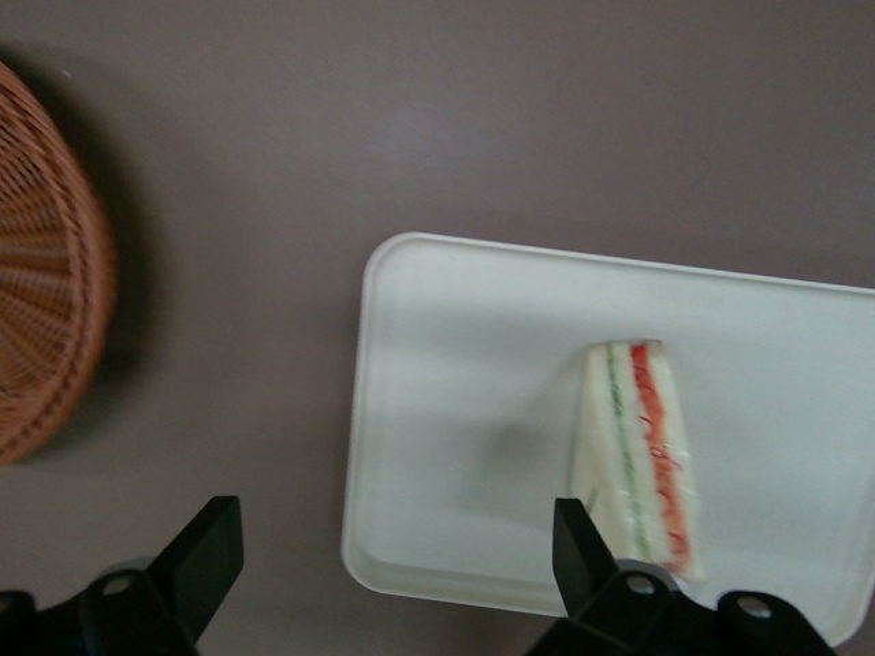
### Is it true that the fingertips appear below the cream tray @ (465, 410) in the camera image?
Yes.

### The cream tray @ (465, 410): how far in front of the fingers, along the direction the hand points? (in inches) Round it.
8in ahead.

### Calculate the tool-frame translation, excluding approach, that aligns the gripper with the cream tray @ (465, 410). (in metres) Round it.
The sideways and vertical offset from the gripper's axis to the cream tray @ (465, 410) is 0.03m to the right and 0.03m down.

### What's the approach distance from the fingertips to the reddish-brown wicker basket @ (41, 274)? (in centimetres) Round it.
Looks like 20cm.

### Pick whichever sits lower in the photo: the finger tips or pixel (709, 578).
In the photo, pixel (709, 578) appears lower than the finger tips.

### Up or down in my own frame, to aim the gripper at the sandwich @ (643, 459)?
In the end effector's frame, pointing straight at the sandwich @ (643, 459) requires the gripper to move down.

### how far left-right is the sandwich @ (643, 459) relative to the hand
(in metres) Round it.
It comes to 0.13m to the right.

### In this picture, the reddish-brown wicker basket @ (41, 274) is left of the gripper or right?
The reddish-brown wicker basket @ (41, 274)? left.

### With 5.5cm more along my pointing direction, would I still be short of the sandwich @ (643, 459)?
yes

